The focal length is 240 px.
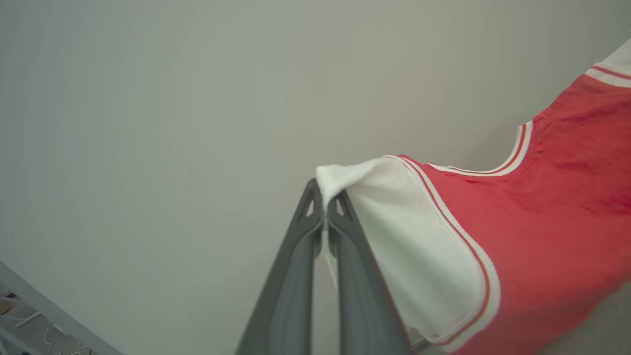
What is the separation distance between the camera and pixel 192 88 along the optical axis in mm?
287

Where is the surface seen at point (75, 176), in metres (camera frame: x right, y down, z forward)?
(-0.304, 0.009, 0.293)

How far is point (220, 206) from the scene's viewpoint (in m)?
0.343

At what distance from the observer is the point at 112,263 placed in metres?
0.340

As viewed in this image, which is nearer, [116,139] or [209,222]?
[116,139]

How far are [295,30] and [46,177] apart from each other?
36.5 centimetres

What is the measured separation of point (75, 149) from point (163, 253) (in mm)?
177

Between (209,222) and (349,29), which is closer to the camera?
(349,29)

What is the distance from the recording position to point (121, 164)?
0.297 meters

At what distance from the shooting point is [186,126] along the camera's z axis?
29.8cm

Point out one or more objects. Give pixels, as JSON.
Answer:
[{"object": "white sleeve", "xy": [409, 232]}]

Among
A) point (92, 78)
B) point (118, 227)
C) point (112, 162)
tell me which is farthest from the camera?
point (118, 227)

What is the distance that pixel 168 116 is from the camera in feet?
0.955

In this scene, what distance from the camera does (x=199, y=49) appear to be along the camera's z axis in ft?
0.922

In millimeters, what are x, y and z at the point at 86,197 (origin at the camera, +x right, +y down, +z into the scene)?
(-299, 38, 304)

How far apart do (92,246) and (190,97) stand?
258 mm

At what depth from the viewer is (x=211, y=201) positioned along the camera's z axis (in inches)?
13.29

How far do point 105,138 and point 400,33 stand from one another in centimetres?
40.3
